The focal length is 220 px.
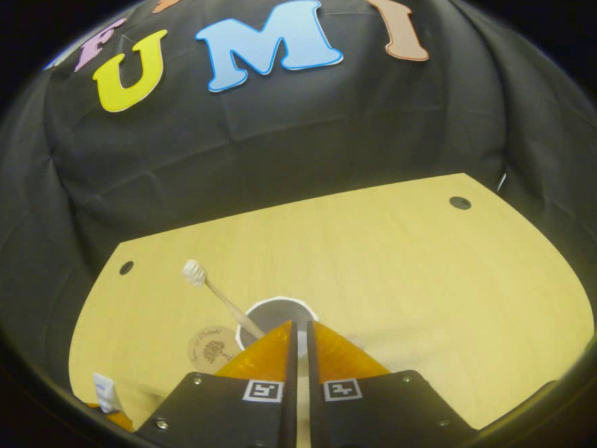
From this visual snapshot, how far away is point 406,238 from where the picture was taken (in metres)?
0.385

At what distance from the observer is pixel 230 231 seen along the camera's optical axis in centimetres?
52.3

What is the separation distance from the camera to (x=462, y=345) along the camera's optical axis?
184 mm

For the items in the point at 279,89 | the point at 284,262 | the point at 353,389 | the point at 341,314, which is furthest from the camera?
the point at 279,89

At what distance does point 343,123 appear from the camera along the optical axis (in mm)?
525

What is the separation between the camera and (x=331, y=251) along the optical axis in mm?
399

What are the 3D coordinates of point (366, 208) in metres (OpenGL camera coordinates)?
(0.160, 0.042, -0.495)

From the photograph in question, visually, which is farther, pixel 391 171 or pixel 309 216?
pixel 391 171

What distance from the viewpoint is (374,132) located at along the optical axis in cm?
54.4

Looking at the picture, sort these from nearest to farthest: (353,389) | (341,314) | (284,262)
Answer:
(353,389) < (341,314) < (284,262)

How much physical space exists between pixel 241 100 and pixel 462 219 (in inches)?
24.54

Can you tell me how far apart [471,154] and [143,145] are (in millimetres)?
1058

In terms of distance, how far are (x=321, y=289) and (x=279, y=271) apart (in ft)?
0.294

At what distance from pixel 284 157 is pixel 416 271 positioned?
45.8 cm

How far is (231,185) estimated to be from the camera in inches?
24.18

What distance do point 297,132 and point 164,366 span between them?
2.130ft

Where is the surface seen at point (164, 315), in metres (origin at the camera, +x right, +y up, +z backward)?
(-0.254, -0.192, -0.321)

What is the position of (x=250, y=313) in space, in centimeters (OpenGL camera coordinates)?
(-5.0, -10.3, -20.1)

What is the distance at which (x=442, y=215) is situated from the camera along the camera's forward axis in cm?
41.3

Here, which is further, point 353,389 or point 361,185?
point 361,185

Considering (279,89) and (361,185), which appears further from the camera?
(361,185)

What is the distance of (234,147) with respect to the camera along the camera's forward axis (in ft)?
1.791

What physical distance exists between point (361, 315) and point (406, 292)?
0.082m
